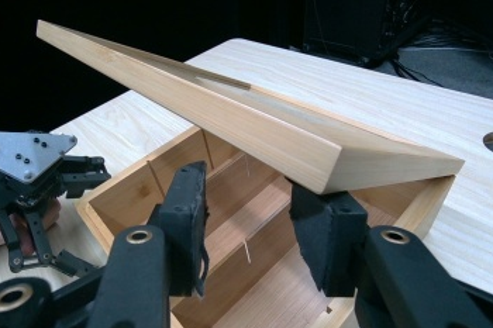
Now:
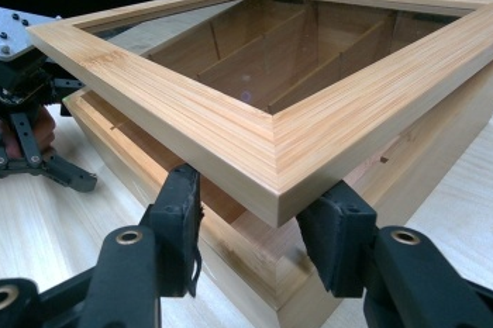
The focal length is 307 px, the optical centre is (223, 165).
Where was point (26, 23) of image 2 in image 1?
[44, 144]
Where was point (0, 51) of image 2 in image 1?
[24, 177]
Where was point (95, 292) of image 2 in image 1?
on the gripper
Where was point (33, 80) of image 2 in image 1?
[46, 183]
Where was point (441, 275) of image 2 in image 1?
on the gripper
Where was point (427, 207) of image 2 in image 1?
hidden
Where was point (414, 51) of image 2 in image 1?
hidden
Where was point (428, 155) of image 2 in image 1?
hidden
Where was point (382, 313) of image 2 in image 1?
on the gripper
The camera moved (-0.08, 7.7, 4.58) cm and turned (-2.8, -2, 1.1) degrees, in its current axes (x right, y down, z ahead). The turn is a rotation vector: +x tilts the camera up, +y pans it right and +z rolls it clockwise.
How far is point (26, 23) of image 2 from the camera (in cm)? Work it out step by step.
In image 1: (44, 144)
Lens distortion: small
Without the rotation = (44, 144) rotated by (2.8, 2, -1.1) degrees = (57, 133)
Parallax in y = 133 - 23 = 110 px
Pixels from centre = 133 - 165 = -32 px
Depth = (focal length * move down - pixels from centre * move ahead) / parallax = (307 * 7.7 - (-32) * 4.58) / 110 = (2363.9 - (-146.56)) / 110 = 2510.46 / 110 = 22.8 cm
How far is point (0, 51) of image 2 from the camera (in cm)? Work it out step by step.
In image 1: (24, 177)
Lens distortion: small
Without the rotation = (24, 177) rotated by (2.8, 2, -1.1) degrees = (39, 166)
Parallax in y = 166 - 51 = 115 px
Pixels from centre = 166 - 165 = 1 px
Depth = (focal length * move down - pixels from centre * move ahead) / parallax = (307 * 7.7 - 1 * 4.58) / 115 = (2363.9 - 4.58) / 115 = 2359.32 / 115 = 20.5 cm
